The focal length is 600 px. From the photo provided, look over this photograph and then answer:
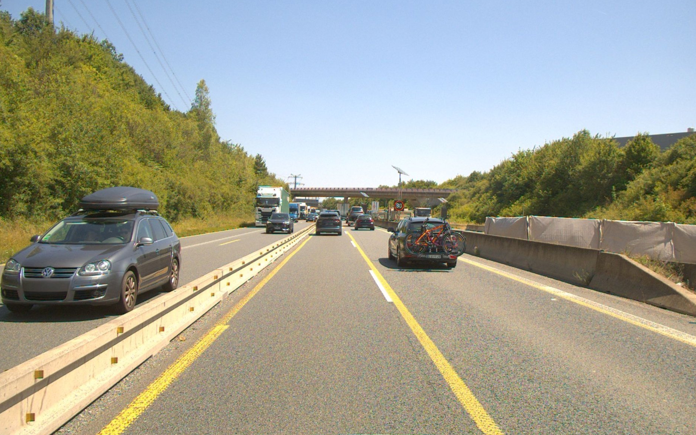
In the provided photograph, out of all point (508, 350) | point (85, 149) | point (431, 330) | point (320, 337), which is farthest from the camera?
point (85, 149)

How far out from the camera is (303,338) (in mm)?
7367

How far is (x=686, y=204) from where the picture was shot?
5079cm

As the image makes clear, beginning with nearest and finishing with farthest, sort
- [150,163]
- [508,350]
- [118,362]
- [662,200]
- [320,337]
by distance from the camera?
1. [118,362]
2. [508,350]
3. [320,337]
4. [150,163]
5. [662,200]

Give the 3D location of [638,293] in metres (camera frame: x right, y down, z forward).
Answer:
(5.56, 1.40, 11.51)

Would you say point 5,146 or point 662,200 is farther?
point 662,200

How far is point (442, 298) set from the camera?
437 inches

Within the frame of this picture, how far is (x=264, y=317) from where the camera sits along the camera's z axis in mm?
8854

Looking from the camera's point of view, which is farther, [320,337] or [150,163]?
[150,163]

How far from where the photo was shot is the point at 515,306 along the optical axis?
33.3 ft

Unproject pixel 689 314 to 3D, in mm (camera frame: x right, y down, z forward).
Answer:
(5484, 1487, 9645)

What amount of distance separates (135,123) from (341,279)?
140 ft

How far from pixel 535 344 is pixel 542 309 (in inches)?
114

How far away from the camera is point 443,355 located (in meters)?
6.59

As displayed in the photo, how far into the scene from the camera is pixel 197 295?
8.63 m

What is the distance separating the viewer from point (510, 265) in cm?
1851

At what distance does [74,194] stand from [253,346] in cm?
2645

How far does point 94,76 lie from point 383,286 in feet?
156

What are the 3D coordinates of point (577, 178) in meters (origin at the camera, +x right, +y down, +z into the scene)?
(29.89, -4.83, 78.12)

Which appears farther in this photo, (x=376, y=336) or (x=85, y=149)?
(x=85, y=149)

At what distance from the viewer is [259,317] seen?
28.7 ft

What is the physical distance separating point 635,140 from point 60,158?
64.0 metres

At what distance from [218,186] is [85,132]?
3710 centimetres
